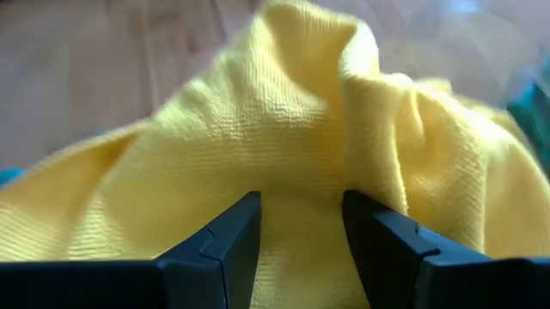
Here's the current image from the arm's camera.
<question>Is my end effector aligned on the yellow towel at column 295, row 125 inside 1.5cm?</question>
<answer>No</answer>
